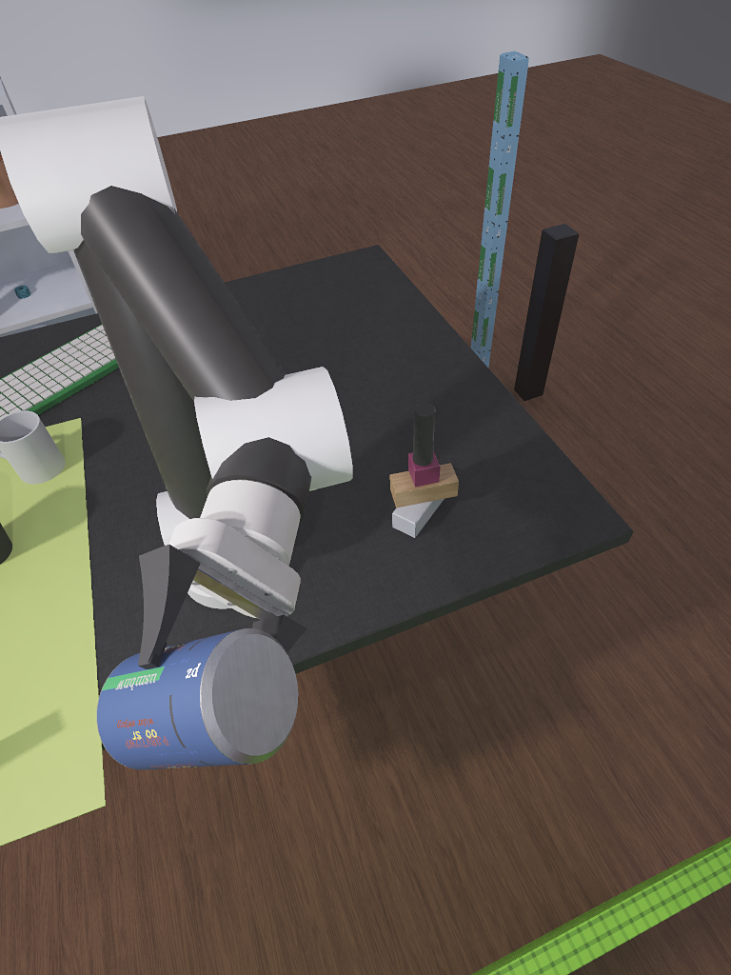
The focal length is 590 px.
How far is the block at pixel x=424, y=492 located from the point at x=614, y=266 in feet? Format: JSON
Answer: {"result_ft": 8.5}
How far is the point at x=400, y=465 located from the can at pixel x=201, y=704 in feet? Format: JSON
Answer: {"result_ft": 2.0}
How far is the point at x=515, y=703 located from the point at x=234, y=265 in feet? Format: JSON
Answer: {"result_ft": 8.2}
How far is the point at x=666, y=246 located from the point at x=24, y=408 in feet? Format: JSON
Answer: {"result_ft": 9.9}
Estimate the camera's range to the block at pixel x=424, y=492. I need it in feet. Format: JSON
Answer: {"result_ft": 2.5}
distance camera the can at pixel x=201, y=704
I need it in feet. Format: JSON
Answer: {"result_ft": 1.0}
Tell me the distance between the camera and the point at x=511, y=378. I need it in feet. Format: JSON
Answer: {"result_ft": 7.7}
